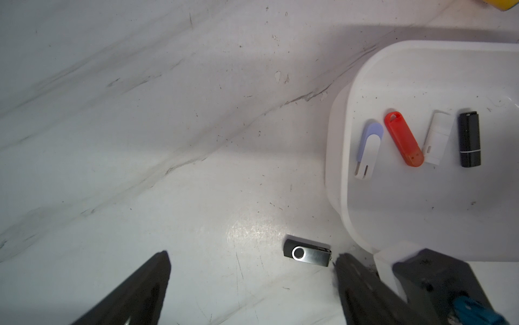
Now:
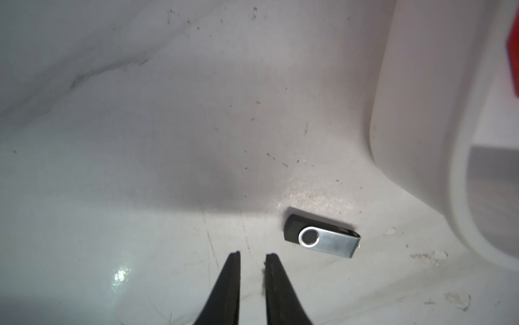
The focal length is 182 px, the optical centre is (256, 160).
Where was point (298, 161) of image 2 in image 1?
[288, 206]
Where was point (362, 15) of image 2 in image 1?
[313, 130]
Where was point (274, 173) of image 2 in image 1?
[275, 214]
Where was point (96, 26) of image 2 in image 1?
[181, 144]
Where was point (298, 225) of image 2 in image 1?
[291, 246]
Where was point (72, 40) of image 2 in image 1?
[169, 151]
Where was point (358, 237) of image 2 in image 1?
[329, 252]
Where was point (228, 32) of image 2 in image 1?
[246, 142]
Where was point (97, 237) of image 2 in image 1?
hidden
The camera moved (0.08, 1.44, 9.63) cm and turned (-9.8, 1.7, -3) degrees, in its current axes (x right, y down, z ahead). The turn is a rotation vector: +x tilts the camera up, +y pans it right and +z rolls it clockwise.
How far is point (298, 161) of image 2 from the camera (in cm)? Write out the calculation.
Match in image 1: (288, 206)
Lens distortion: small
With the camera's turn undone = (288, 206) rotated by (9.8, -1.7, 3) degrees = (280, 175)
Disparity in x = 280 - 298 = -18 px
Pixels from centre = 280 - 256 = 24 px
Depth = (focal length * move right - pixels from centre * move ahead) / disparity = (182 * 0.08 - 24 * 9.63) / (-18) = (14.56 - 231.12) / (-18) = -216.56 / (-18) = 12.0 cm
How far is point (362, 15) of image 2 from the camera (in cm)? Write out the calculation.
Match in image 1: (313, 130)
Lens distortion: small, but non-square pixels can throw off triangulation
Depth ~ 10.5 cm
